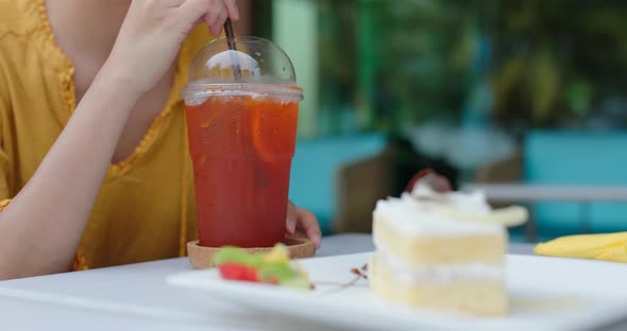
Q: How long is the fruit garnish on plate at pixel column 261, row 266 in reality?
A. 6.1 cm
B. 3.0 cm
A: A. 6.1 cm
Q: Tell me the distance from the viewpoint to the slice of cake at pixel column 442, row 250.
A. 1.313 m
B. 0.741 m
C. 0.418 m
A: B. 0.741 m
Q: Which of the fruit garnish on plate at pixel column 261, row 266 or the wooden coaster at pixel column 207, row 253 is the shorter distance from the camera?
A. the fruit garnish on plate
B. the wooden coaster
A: A. the fruit garnish on plate
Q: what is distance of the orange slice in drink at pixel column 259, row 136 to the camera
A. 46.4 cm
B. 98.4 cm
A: B. 98.4 cm
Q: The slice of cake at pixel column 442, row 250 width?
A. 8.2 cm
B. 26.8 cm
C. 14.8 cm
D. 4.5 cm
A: A. 8.2 cm
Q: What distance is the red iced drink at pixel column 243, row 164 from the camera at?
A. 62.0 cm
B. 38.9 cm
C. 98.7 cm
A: C. 98.7 cm
